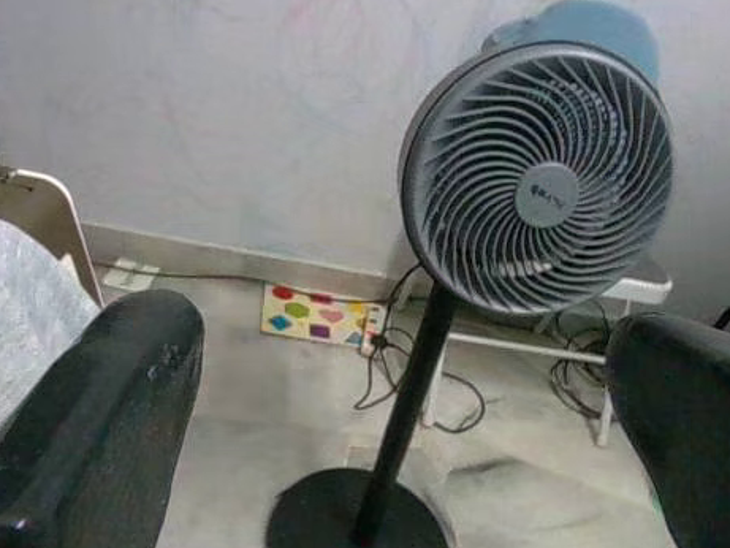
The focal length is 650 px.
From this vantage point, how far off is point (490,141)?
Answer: approximately 0.600m
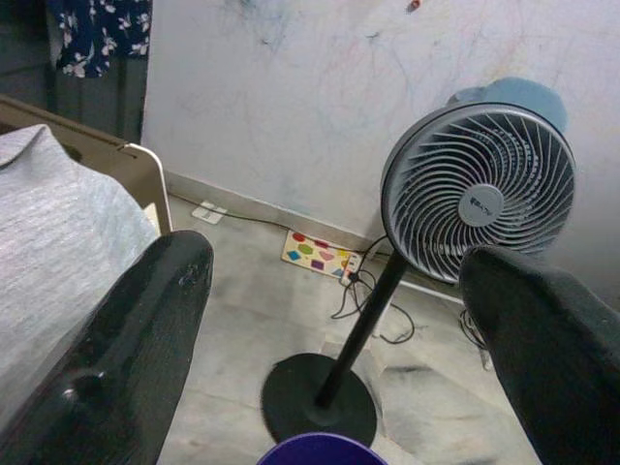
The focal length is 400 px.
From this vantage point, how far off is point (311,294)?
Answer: approximately 1.279m
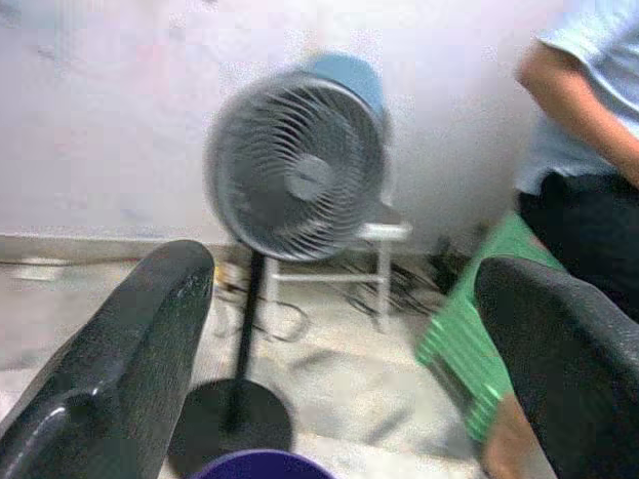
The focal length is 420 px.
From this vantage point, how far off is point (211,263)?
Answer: approximately 0.098m
